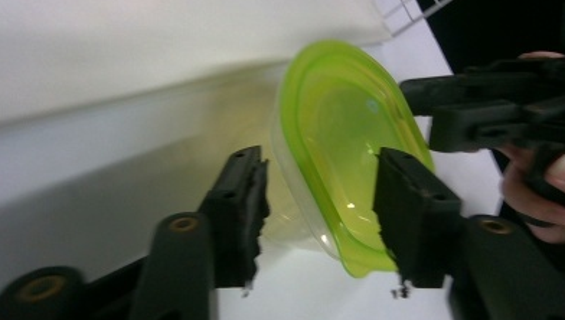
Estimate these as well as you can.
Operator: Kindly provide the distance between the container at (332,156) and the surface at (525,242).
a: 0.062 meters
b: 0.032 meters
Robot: a
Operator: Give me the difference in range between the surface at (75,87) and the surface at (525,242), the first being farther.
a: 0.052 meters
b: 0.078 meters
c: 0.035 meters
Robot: a
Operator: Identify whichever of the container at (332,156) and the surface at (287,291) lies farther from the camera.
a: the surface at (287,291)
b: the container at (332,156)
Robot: a
